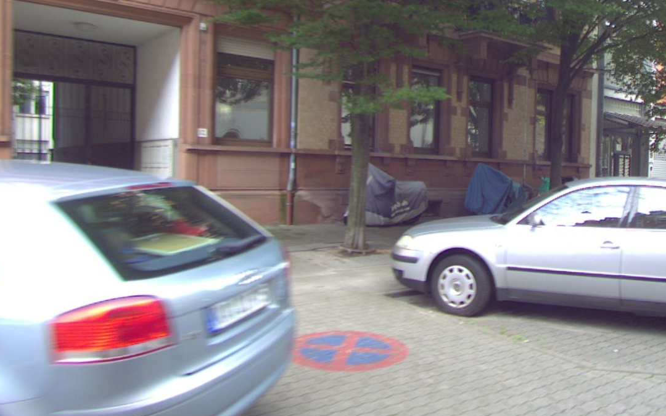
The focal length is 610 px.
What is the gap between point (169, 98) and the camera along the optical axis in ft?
41.0

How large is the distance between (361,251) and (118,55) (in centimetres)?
914

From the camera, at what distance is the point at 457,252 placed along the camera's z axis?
243 inches

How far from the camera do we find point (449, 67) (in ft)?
49.3

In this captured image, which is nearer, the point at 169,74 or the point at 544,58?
the point at 169,74

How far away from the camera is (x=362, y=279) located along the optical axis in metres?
7.52

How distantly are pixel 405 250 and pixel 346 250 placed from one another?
3.09 metres

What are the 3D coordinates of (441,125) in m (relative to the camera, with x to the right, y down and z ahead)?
(2.75, -2.01, 15.13)

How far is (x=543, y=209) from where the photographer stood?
276 inches

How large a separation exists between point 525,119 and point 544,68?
5.80 feet

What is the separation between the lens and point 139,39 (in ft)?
44.7

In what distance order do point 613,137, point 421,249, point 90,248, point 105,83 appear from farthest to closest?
point 613,137
point 105,83
point 421,249
point 90,248

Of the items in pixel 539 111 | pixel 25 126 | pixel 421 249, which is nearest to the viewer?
pixel 421 249

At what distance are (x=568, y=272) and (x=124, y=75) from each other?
12.3m

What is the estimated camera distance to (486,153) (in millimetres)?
16167

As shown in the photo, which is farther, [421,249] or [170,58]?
[170,58]

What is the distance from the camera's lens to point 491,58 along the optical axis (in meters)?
15.7

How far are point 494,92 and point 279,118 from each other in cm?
656

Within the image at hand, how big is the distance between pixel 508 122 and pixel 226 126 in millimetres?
7889

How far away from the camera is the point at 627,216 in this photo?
550cm

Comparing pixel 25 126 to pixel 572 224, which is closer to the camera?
pixel 572 224

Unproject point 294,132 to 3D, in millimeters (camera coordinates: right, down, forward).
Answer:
(-758, -1490, 12781)

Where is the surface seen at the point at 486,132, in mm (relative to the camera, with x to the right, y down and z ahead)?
(4277, -2021, 16600)
